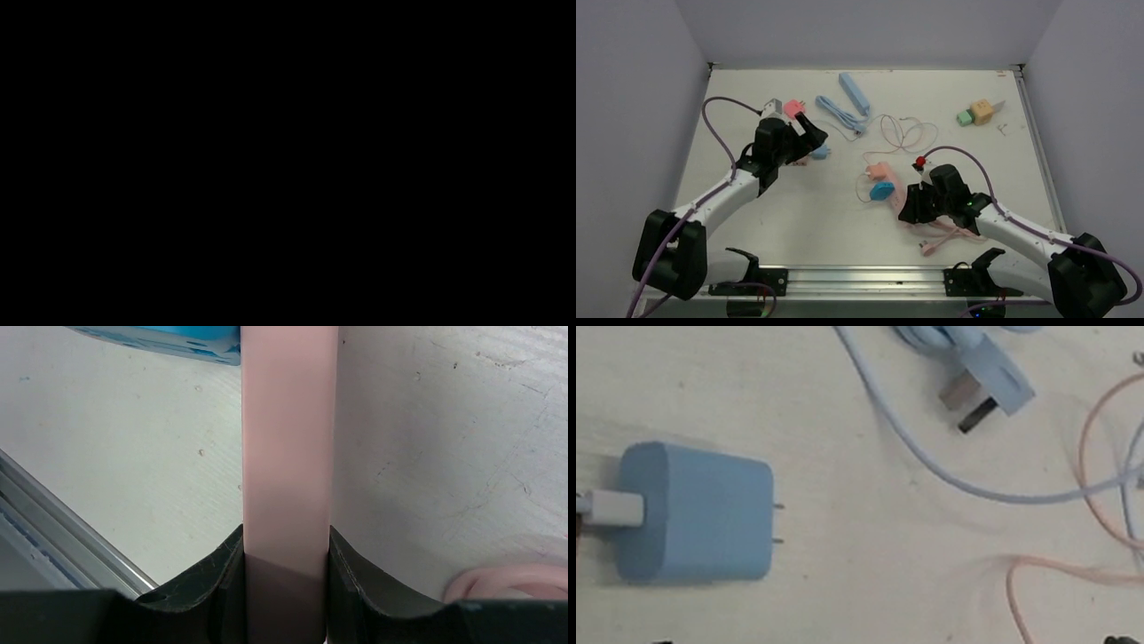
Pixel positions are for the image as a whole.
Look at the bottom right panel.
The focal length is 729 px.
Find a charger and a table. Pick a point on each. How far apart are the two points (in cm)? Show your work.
Charger: at (698, 514), depth ≈ 22.3 cm
Table: at (884, 617), depth ≈ 30.3 cm
Difference across the image ≈ 6.6 cm
Depth difference = 30.3 − 22.3 = 8.0 cm
Straight-line distance = √(difference across the image² + depth difference²) = √(6.6² + 8.0²) = 10.4 cm
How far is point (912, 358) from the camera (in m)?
0.319
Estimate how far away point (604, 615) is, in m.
0.233
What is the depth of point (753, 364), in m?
0.271
